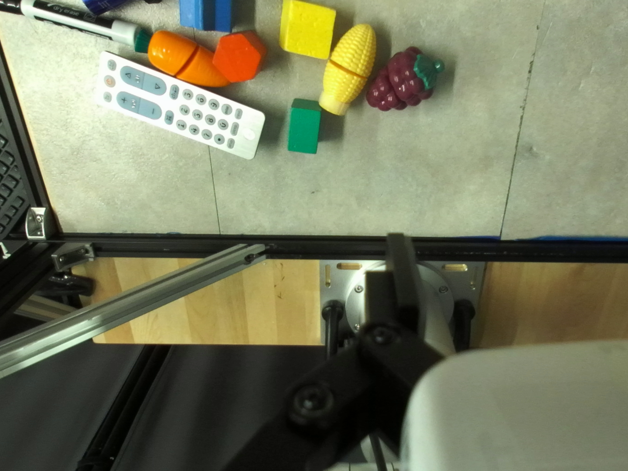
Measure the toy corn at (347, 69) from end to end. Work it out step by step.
Actual span ≈ 7.8 cm
Edge pixels: (328, 110), (369, 25)
Apparent span = √((369 - 328)² + (110 - 25)²) = 94 px
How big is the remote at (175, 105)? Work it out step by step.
Actual span ≈ 14.9 cm
Edge pixels: (99, 76), (259, 138)
Apparent span = √((259 - 99)² + (138 - 76)²) = 172 px
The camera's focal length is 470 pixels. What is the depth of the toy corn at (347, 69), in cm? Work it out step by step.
Distance from the camera = focal length · actual span / apparent span = 470 · 7.8 / 94 = 39.0 cm
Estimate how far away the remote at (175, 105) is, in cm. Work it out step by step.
Distance from the camera = focal length · actual span / apparent span = 470 · 14.9 / 172 = 40.7 cm
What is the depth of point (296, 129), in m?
0.419
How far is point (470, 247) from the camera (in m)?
0.508
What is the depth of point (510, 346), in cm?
58.8
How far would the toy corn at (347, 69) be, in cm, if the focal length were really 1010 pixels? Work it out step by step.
Distance from the camera = focal length · actual span / apparent span = 1010 · 7.8 / 94 = 83.8 cm
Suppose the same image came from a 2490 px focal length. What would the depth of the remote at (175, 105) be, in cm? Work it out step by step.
Distance from the camera = focal length · actual span / apparent span = 2490 · 14.9 / 172 = 215.7 cm
